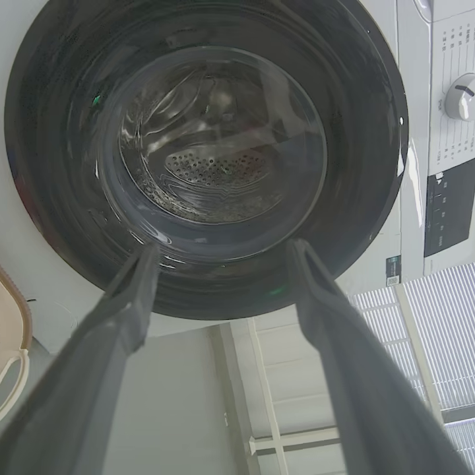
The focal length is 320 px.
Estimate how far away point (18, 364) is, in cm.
47.4
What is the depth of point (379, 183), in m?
0.41
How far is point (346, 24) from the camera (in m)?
0.32
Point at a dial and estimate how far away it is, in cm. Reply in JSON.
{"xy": [469, 94], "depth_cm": 39.1}
